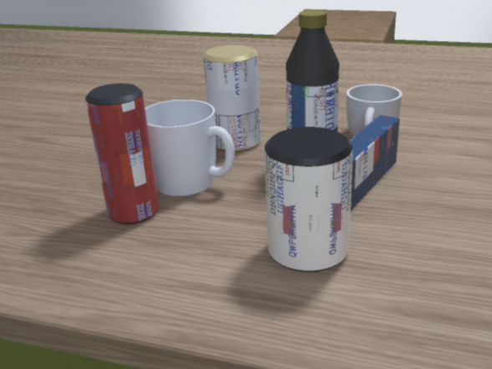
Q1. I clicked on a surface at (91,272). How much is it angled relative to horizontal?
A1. 0°

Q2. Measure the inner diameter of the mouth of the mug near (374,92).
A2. 64 mm

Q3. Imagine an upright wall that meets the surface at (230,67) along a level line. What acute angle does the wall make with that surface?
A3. 0°

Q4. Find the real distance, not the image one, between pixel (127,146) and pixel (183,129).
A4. 70 mm

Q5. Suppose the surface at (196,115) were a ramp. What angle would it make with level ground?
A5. 88°

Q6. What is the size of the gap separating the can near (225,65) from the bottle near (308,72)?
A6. 55 mm

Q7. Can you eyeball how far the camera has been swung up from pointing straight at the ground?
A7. 62°

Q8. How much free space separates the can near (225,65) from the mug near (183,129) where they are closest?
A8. 43 mm

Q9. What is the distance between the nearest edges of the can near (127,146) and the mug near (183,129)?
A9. 14 mm

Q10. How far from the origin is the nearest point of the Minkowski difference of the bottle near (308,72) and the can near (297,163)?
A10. 116 mm

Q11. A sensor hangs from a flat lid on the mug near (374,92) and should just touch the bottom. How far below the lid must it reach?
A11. 55 mm

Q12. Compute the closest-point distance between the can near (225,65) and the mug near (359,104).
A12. 114 mm

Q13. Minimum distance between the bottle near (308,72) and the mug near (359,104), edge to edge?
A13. 36 mm

